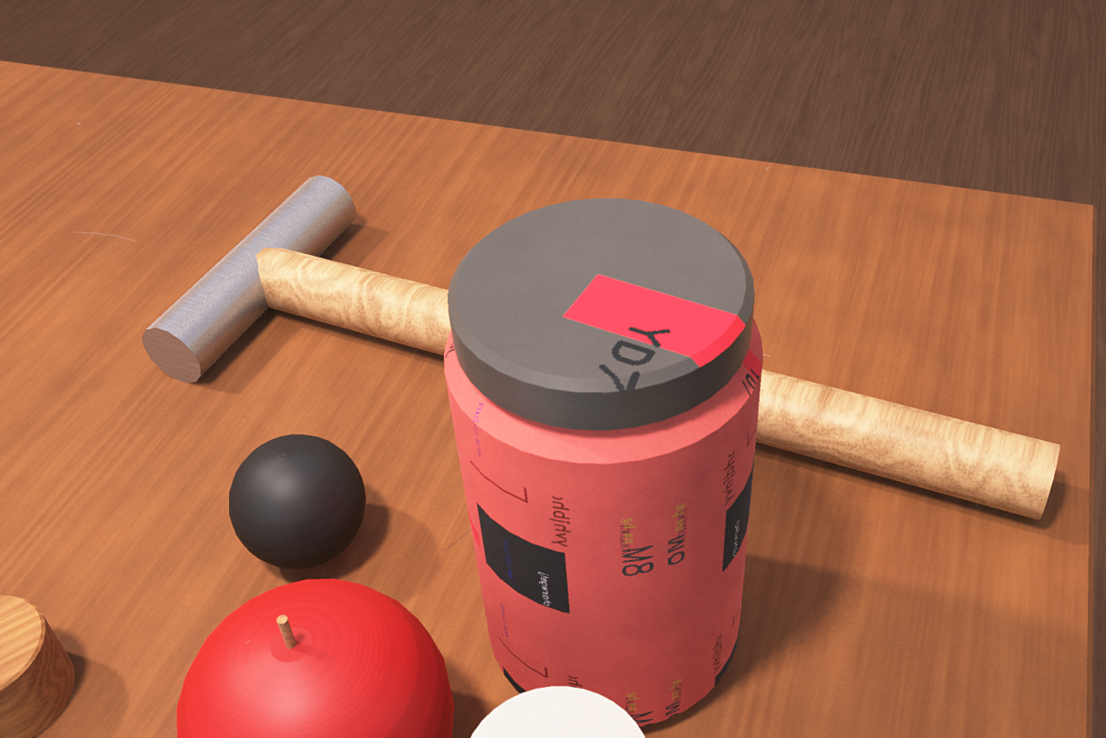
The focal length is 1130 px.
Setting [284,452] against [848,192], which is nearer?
[284,452]

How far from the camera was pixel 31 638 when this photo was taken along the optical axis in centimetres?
32.3

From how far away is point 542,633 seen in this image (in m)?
0.290

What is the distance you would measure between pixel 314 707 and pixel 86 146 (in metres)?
0.413

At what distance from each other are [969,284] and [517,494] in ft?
0.892

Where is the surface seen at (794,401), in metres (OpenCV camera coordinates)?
(0.081, 0.011, 0.377)

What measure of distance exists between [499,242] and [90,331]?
0.267 meters

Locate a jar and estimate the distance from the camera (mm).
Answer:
(607,446), 240 mm

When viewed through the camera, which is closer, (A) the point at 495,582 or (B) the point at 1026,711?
(A) the point at 495,582

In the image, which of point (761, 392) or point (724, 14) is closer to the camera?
point (761, 392)

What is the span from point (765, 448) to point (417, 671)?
0.544ft

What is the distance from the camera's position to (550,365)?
0.769ft

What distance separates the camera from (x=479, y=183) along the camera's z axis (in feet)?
1.741

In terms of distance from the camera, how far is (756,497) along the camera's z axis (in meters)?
0.380

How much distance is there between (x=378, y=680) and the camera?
26.9cm

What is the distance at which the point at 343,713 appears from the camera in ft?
0.860

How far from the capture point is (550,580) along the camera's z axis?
0.895 ft

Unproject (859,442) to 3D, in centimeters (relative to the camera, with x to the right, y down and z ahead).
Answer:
(10.0, 2.4, 36.9)
